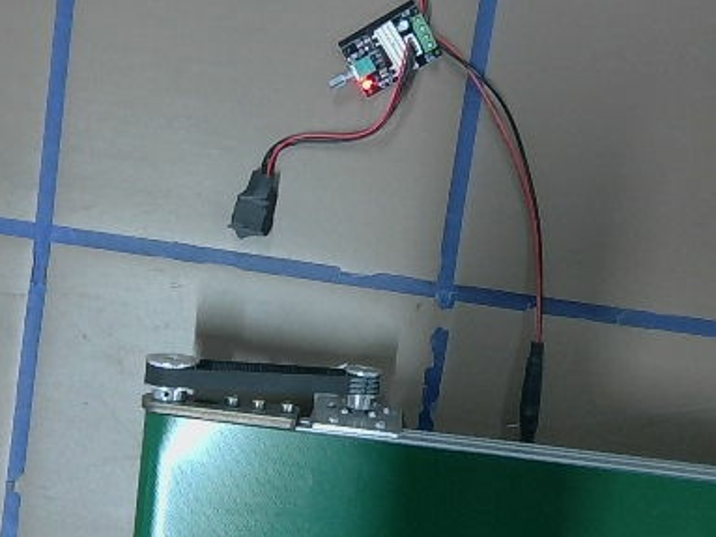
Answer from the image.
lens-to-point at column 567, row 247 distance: 19.9 inches.
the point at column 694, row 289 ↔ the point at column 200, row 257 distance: 11.4 inches.
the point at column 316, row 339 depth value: 20.2 inches.
